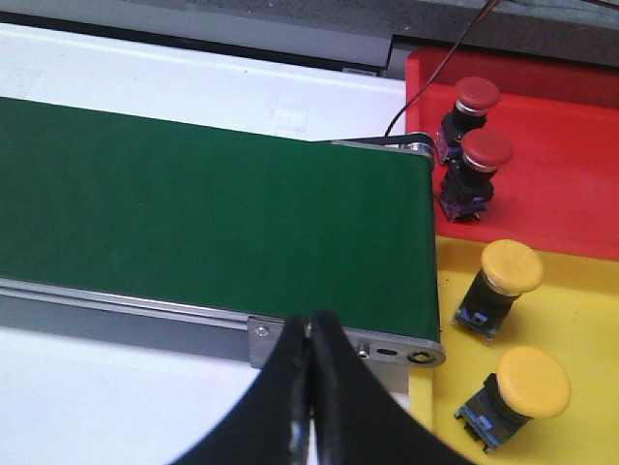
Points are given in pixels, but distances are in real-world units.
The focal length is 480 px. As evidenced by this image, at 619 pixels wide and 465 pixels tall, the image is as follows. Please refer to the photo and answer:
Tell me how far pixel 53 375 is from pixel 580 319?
0.37m

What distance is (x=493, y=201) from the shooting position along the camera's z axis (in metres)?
0.42

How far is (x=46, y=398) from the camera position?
11.93 inches

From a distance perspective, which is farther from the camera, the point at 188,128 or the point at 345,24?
the point at 345,24

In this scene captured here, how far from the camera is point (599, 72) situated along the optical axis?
486 millimetres

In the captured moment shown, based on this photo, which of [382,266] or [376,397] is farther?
[382,266]

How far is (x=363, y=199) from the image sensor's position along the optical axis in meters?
0.33

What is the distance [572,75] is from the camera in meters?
0.49

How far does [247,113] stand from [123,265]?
24.7 centimetres

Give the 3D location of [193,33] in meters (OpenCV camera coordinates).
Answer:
(-0.125, -0.209, 0.534)

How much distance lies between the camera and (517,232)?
1.328 ft

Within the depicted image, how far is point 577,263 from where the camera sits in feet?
1.17

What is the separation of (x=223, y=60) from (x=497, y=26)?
0.28m

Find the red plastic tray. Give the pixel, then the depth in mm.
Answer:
(562, 166), 457 mm

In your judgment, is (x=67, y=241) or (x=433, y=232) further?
(x=433, y=232)

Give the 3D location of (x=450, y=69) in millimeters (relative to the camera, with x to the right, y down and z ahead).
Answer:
(153, -161, 509)

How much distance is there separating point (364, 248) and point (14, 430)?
0.24 metres

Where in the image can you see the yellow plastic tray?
(580, 311)

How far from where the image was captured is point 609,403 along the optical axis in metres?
0.32
